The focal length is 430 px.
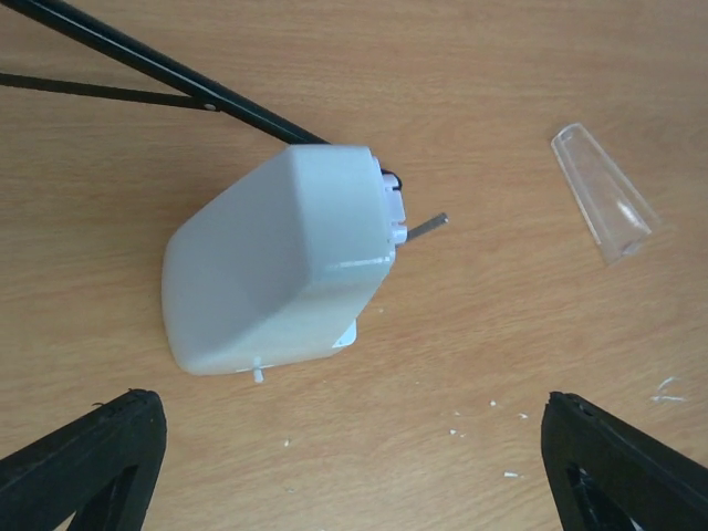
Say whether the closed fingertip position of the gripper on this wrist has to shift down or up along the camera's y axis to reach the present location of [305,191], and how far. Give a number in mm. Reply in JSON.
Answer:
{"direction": "up", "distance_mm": 52}

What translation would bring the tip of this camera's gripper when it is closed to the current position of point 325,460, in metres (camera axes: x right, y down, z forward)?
(-0.017, 0.100, 0.196)

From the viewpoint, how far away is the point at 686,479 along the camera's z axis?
59 mm

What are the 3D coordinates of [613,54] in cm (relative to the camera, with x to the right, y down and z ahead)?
(30.2, -23.9, 49.3)

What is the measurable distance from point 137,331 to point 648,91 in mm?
587

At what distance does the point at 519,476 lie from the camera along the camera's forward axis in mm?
338

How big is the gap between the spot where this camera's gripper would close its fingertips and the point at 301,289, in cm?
3.6

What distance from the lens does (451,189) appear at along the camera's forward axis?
0.375 metres

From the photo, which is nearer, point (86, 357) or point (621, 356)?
point (86, 357)

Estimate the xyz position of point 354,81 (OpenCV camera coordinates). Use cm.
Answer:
(0.3, -15.3, 36.4)

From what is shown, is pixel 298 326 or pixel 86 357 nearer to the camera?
pixel 298 326

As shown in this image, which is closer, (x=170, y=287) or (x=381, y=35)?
(x=170, y=287)

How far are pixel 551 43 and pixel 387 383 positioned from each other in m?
0.401

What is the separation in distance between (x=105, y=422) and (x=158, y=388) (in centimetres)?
21.1

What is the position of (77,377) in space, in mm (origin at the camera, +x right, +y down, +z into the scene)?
(-161, 68, 253)

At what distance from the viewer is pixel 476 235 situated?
373 millimetres

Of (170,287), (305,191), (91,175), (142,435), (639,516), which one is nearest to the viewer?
(639,516)

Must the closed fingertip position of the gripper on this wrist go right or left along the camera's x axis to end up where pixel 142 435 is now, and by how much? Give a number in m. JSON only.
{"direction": "left", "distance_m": 0.042}

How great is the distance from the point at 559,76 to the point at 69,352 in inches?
19.75

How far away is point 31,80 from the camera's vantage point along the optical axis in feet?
0.916

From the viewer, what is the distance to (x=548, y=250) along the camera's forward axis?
39.7 cm

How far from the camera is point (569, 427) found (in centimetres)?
8.2

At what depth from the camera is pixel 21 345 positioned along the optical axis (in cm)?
24.7

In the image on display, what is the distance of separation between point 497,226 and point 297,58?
0.727 feet

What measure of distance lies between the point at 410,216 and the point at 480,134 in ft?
0.381

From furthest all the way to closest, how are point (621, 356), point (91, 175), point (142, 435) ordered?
point (621, 356)
point (91, 175)
point (142, 435)

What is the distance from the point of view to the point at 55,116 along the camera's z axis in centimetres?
28.0
